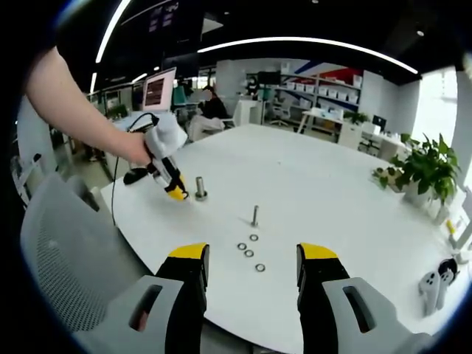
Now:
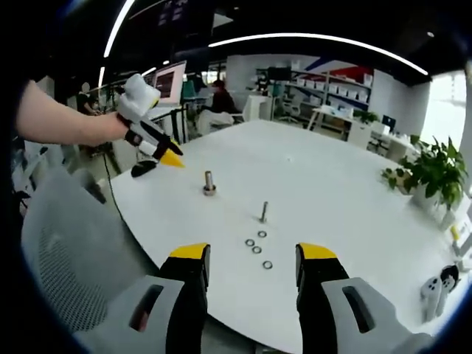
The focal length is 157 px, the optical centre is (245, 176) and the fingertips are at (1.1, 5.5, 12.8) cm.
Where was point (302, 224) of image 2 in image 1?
[293, 226]
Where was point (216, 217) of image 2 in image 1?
[208, 222]
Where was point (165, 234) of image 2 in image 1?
[158, 240]
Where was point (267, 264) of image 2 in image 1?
[259, 267]
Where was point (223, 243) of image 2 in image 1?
[216, 247]
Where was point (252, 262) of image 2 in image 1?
[245, 266]
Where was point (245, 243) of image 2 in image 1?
[237, 247]
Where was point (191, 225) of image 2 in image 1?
[184, 230]
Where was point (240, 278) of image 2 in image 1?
[234, 281]
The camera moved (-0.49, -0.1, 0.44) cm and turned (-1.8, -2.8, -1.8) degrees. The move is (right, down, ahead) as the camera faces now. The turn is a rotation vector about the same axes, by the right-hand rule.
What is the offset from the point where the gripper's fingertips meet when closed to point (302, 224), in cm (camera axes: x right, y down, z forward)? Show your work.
Same point in image 1: (293, 226)
Lens distortion: small
Corrected for the turn = (293, 226) rotated by (1.8, 2.8, 1.8) degrees = (299, 223)
Shift in x = 299 − 302 = -3 px, too small to triangulate
Depth ≈ 34.6 cm
Right of the camera ≈ 13.5 cm
Down from the camera ≈ 11.4 cm
From the fingertips = (right, down, depth) − fingertips = (13.5, 11.4, 34.6) − (1.1, 5.5, 12.8) = (12.4, 5.9, 21.8) cm
Between the fingers? no
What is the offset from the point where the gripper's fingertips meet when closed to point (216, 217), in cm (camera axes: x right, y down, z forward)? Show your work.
Same point in image 1: (208, 222)
Lens distortion: small
Corrected for the turn = (208, 222) rotated by (1.8, 2.8, 1.8) degrees = (215, 215)
Shift in y = 215 − 217 = -2 px, too small to triangulate
Depth ≈ 35.8 cm
Right of the camera ≈ -6.9 cm
Down from the camera ≈ 9.6 cm
From the fingertips = (right, down, depth) − fingertips = (-6.9, 9.6, 35.8) − (1.1, 5.5, 12.8) = (-8.0, 4.1, 23.0) cm
Between the fingers? no
